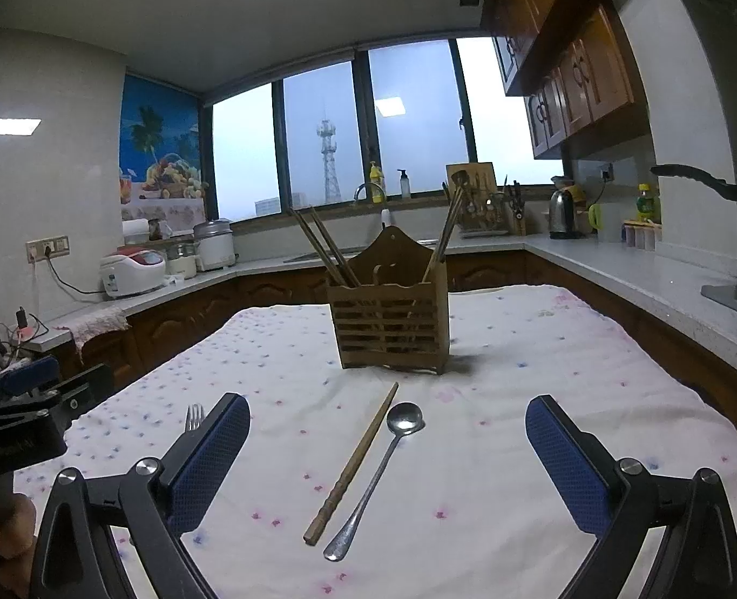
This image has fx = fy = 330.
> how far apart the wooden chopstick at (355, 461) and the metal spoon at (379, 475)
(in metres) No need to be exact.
0.03
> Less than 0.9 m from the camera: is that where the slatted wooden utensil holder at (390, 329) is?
Yes
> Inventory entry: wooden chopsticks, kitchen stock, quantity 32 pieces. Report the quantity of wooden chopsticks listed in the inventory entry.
The entry lists 32 pieces of wooden chopsticks.
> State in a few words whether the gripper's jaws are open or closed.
Wide open
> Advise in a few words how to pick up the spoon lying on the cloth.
Grip it gently by the handle
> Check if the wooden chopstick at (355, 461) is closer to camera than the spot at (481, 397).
Yes
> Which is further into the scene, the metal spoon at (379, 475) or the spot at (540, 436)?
metal spoon at (379, 475)
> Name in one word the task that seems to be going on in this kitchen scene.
Tidying
